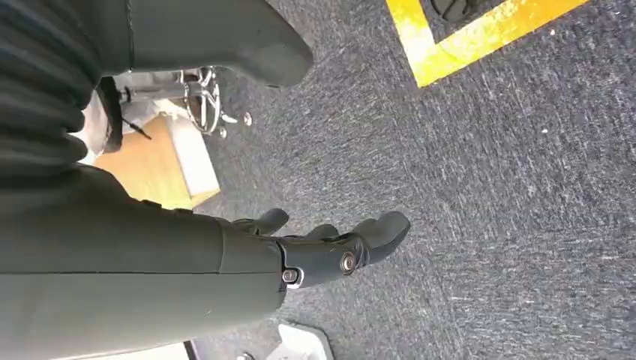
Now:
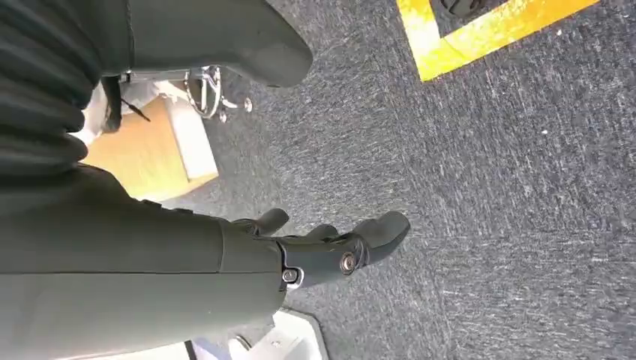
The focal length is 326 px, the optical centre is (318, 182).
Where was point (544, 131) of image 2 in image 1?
[544, 130]
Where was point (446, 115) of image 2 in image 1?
[445, 119]
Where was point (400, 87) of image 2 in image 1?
[398, 94]
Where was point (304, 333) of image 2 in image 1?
[313, 348]
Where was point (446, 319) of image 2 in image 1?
[457, 327]
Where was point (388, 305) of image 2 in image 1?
[397, 314]
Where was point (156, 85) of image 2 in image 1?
[156, 103]
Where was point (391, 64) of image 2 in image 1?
[387, 72]
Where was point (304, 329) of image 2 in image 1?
[312, 344]
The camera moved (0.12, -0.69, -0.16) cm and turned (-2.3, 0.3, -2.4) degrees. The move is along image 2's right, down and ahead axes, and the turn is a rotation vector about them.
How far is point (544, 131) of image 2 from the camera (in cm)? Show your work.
Same point in image 1: (544, 130)
Lens distortion: small
Without the rotation = (544, 130) rotated by (2.3, -0.3, 2.4) degrees = (545, 126)
Parallax in y = 126 − 131 = -5 px, too small to triangulate
Estimated depth ≈ 49.1 cm
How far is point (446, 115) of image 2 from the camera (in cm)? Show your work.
Same point in image 1: (445, 119)
Lens distortion: small
Without the rotation = (445, 119) rotated by (2.3, -0.3, 2.4) degrees = (447, 111)
Parallax in y = 111 − 115 = -4 px, too small to triangulate
Estimated depth ≈ 59.4 cm
